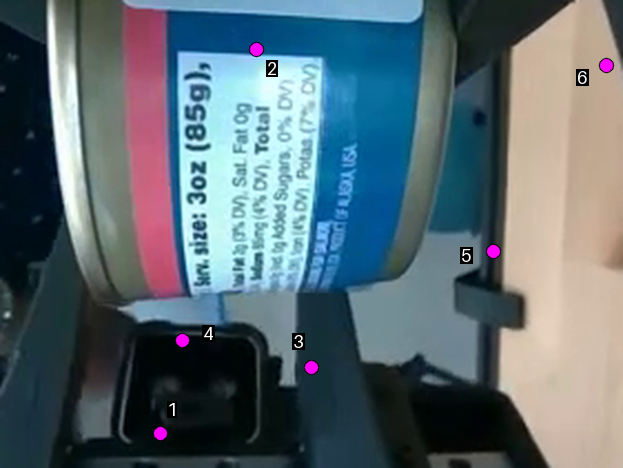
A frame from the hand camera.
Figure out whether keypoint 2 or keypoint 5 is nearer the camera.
Keypoint 2
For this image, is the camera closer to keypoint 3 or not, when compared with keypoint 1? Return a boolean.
True
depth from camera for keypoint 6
0.416 meters
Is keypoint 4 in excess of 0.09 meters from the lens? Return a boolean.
True
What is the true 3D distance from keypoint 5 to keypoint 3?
0.379 meters
